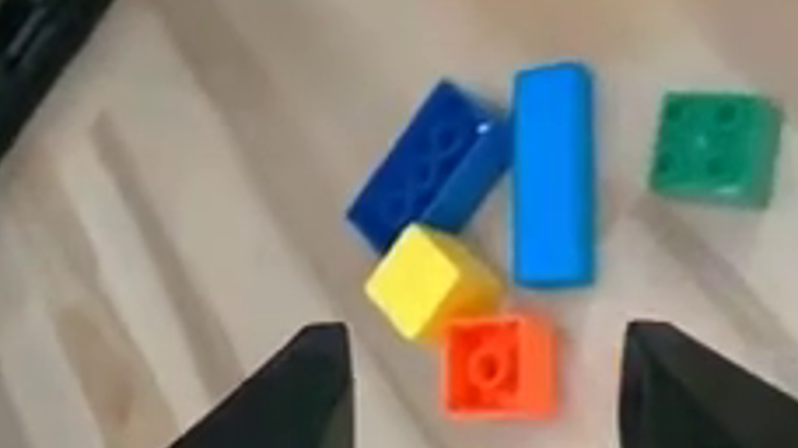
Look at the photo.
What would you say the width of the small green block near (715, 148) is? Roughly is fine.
4 cm
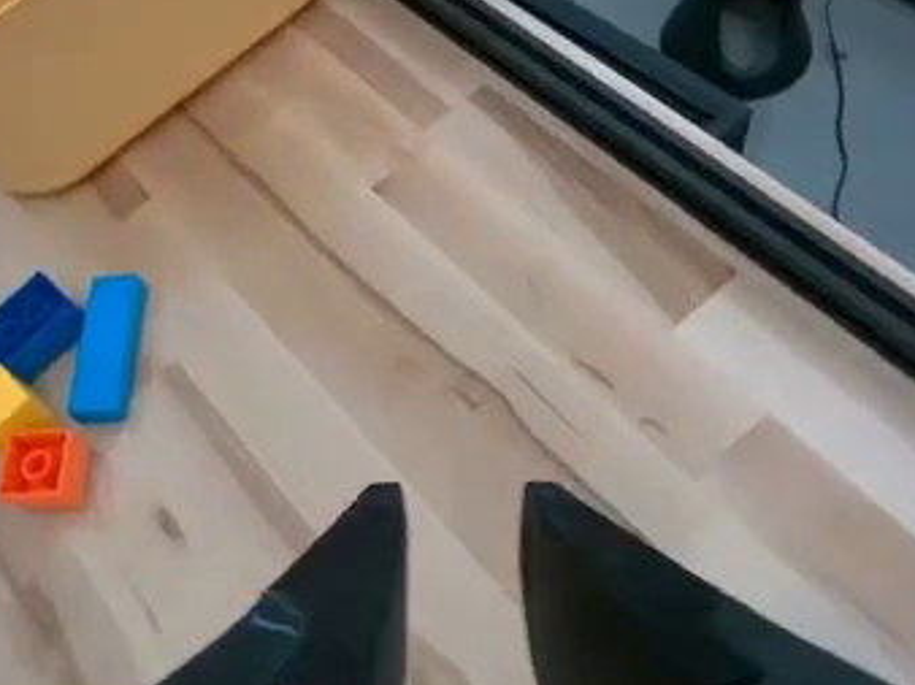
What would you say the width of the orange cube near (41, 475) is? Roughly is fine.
4 cm
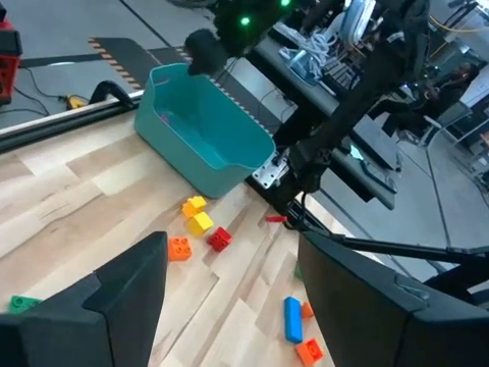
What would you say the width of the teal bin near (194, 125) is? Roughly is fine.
25 cm
